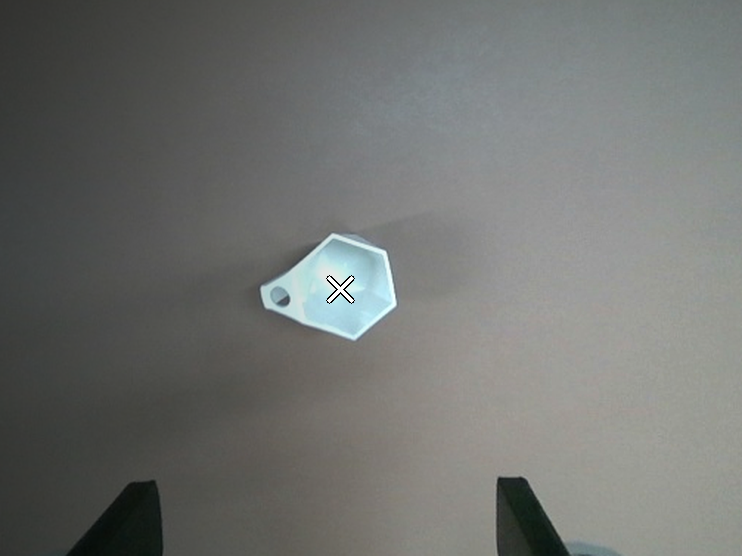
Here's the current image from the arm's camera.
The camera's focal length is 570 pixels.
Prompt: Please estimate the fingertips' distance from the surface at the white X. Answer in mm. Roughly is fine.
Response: 363 mm

